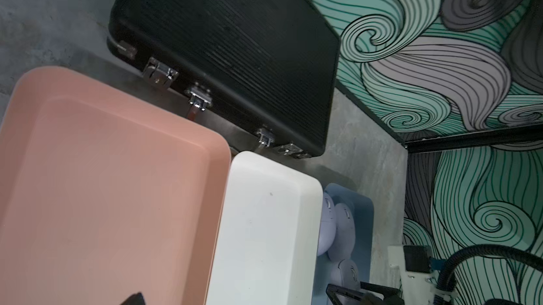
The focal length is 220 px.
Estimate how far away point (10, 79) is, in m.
0.19
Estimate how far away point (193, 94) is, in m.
0.25
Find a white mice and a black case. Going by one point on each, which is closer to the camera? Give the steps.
White mice: pixel (328, 214), depth ≈ 38.9 cm
Black case: pixel (247, 42), depth ≈ 25.7 cm
Depths: 25.7 < 38.9
Closer: black case
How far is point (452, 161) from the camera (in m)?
0.66
